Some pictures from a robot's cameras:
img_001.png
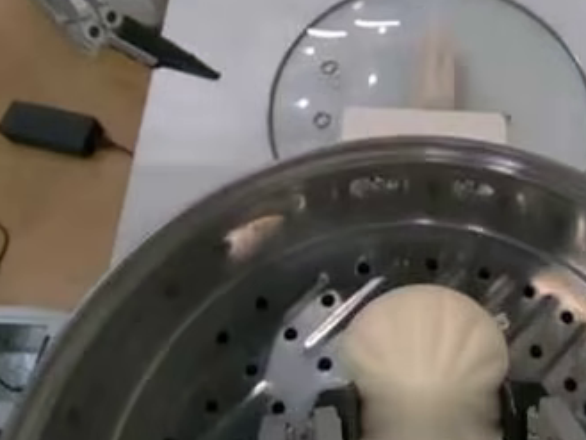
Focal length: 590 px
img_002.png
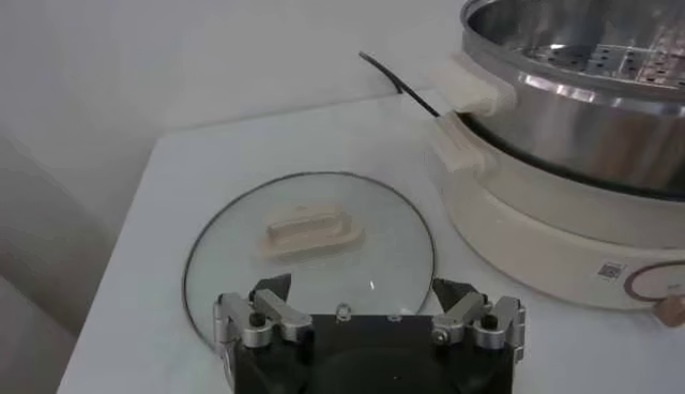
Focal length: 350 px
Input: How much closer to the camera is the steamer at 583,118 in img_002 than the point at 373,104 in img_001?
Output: 266 mm
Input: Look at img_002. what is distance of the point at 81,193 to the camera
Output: 640 mm
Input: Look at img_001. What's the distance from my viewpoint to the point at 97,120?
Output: 1554 mm
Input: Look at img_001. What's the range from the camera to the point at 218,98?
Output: 549 mm
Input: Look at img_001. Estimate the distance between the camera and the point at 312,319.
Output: 287 mm
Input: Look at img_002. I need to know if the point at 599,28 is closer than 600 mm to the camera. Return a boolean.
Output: True
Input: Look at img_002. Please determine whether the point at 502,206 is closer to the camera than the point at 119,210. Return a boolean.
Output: True
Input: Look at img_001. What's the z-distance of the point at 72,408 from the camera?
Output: 237 mm
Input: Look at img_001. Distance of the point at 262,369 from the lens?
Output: 282 mm
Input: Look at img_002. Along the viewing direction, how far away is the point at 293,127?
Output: 597 mm
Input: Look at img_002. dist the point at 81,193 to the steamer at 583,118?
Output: 762 mm
